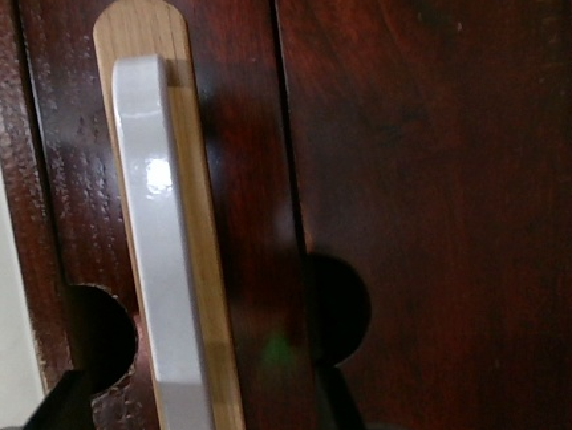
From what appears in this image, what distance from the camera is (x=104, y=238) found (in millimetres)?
165

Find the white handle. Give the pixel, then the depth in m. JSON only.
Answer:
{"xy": [157, 270], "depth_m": 0.137}

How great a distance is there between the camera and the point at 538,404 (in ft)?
0.623

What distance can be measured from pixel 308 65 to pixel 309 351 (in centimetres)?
9.4

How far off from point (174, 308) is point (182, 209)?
2.7cm

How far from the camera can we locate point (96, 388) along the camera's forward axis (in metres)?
0.174

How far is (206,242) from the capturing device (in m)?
0.163

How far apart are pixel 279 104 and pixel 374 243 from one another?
5.5cm

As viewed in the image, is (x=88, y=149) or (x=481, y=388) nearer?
(x=88, y=149)

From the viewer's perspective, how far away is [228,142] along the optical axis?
0.163 m

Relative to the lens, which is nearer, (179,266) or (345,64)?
(179,266)

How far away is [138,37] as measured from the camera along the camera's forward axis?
0.498 ft

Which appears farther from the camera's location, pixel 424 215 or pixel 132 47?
pixel 424 215

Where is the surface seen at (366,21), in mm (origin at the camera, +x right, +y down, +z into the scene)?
(25, -60, 161)

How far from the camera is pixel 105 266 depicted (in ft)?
0.547

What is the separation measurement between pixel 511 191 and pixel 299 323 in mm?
82

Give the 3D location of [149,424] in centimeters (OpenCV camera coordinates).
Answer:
(-4.8, 7.3, 17.8)

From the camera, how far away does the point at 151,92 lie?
0.131m
